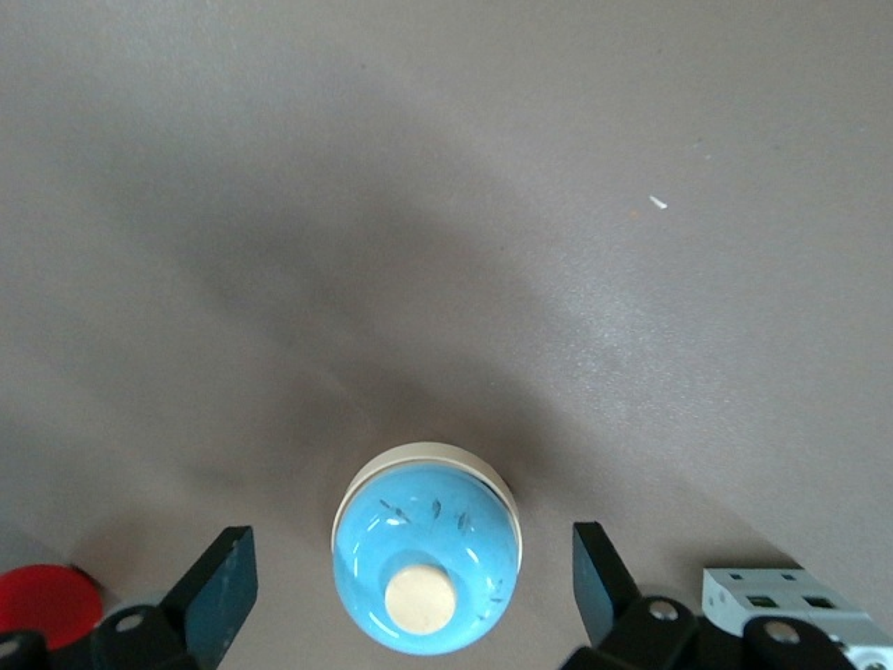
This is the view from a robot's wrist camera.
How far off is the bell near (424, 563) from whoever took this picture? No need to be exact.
0.15 m.
